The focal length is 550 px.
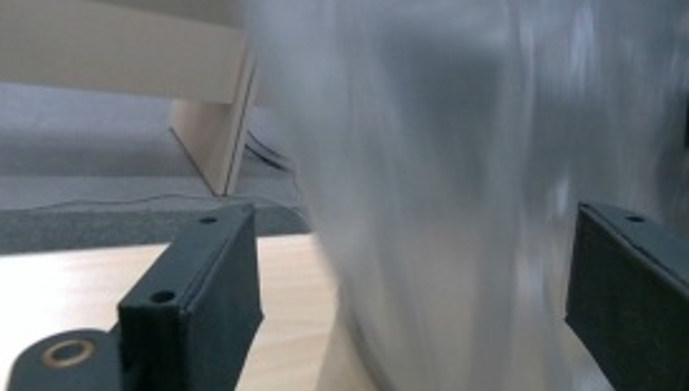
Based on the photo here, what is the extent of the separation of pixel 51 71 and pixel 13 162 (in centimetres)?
42.2

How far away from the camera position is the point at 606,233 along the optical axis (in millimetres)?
90

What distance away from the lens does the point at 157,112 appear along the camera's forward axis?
2326 mm

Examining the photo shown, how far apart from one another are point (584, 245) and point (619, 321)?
1.7 cm

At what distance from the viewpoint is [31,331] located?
32.0cm

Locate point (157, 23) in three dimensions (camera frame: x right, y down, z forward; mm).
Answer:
(-487, -450, 1471)

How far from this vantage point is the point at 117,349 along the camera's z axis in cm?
6.6

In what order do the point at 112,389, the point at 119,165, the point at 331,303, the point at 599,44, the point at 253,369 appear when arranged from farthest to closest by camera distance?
the point at 119,165 > the point at 331,303 > the point at 253,369 > the point at 599,44 > the point at 112,389

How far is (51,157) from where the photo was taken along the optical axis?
176.5 cm

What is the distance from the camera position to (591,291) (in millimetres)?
94

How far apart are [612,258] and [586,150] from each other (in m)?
0.103

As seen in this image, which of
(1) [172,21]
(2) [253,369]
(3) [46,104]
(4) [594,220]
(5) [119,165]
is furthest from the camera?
(3) [46,104]

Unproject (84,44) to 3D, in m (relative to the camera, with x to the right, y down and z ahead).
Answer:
(-0.648, -0.379, 1.413)

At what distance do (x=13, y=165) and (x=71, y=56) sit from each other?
1.511 feet

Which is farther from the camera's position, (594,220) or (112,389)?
(594,220)

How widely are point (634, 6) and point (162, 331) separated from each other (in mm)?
192

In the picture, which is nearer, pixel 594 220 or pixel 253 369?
pixel 594 220

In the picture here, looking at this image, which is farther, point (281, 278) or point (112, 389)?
point (281, 278)

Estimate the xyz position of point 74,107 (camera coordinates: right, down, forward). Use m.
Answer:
(-1.023, -0.335, 2.144)

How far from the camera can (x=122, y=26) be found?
1431 millimetres

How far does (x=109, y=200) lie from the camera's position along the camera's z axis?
1.652m

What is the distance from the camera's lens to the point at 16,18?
1.312 m
